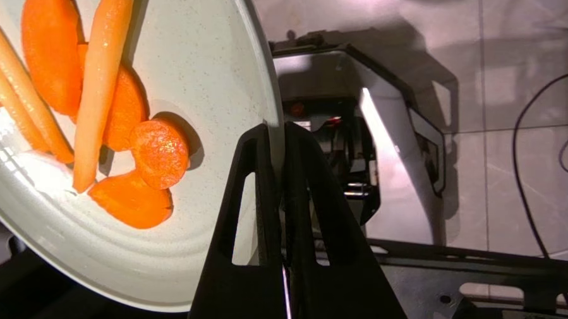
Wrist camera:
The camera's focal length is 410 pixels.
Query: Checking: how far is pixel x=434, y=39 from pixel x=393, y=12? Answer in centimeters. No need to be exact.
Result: 12 centimeters
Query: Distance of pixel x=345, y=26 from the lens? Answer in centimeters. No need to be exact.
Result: 107 centimeters
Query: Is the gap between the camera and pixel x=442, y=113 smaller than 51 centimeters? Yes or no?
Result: no
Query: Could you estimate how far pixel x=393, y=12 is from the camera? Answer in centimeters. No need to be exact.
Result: 103 centimeters
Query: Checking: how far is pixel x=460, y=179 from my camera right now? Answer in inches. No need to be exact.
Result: 46 inches
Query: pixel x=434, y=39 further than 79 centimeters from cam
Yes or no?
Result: yes
